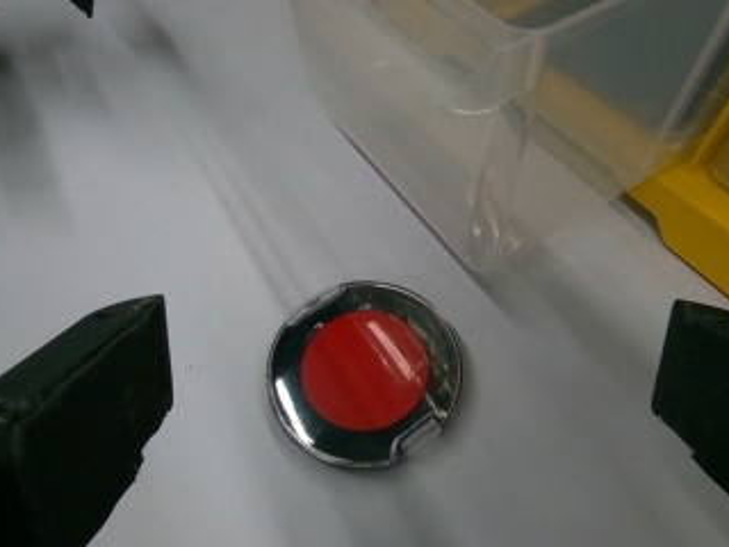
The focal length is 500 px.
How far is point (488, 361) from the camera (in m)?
0.16
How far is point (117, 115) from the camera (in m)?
0.25
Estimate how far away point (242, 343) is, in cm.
17.3
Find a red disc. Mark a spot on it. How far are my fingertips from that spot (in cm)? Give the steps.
Where the fingertips would meet: at (400, 302), depth ≈ 11.2 cm
Red disc: at (363, 358), depth ≈ 15.8 cm
Ahead = object depth - fingertip depth = 15.8 - 11.2 = 4.6 cm
Right of the fingertips ≈ -0.8 cm
Down from the fingertips ≈ 2.1 cm
Distance = √(ahead² + right² + down²) = √(4.6² + (-0.8)² + 2.1²) = 5.1 cm
